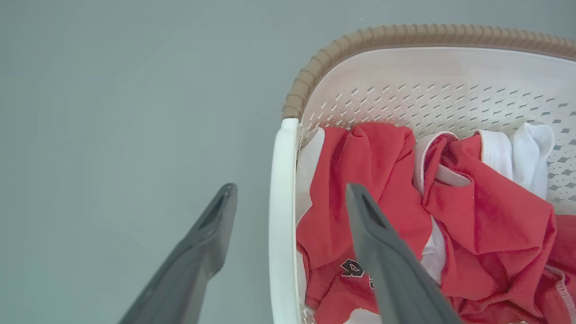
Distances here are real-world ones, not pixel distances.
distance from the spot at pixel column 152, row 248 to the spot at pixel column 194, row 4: 0.26 metres.
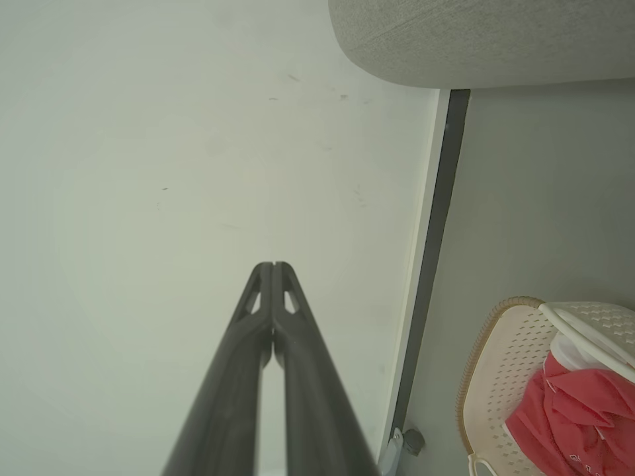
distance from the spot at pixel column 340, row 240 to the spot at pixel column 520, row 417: 0.44 metres.
